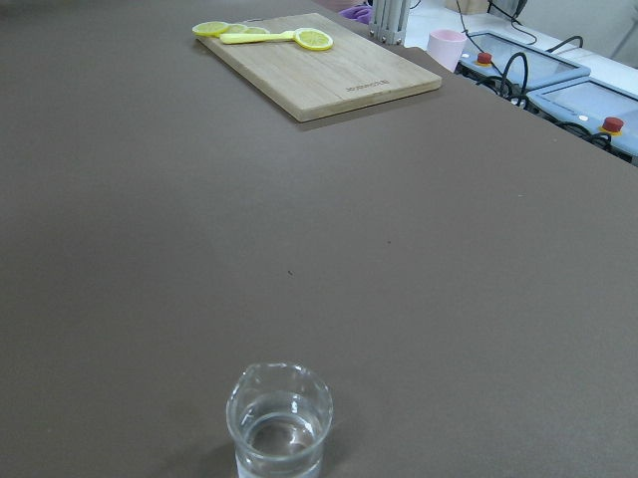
Input: How far back from the lens is the spot at (177,22)? Report lengths in mm.
Output: Approx. 809 millimetres.
Input: At what distance from the camera does the spot at (597,294) appear? Report lengths in mm.
Output: Approx. 376 millimetres.
Input: Is the spot at (517,88) in excess of 2000 millimetres from the lens?
Output: No.
Input: What is the distance between the spot at (177,22) and the spot at (517,88), measured point to point? Report lengths in mm.
Output: Approx. 636 millimetres.
Input: What's nearer the camera in this picture, the spot at (563,259) or the spot at (333,364)?
Output: The spot at (333,364).
Input: What's the camera's distance to the spot at (467,358)? Report lengths in mm.
Output: Approx. 318 millimetres.
